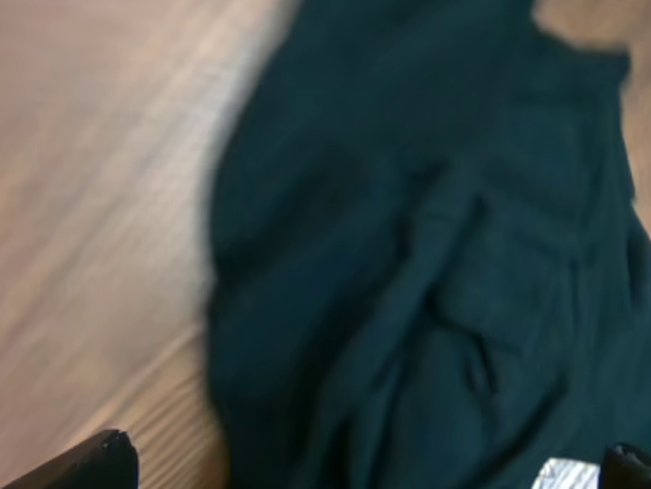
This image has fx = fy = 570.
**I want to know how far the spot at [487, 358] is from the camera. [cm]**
Estimated at 26.0 centimetres.

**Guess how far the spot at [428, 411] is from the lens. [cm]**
Depth: 25.9 centimetres.

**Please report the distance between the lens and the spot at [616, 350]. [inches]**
Maybe 11.0 inches.

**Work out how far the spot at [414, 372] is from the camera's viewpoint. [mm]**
Maybe 260 millimetres.

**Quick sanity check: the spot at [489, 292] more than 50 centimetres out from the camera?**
No

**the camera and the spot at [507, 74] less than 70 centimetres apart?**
Yes

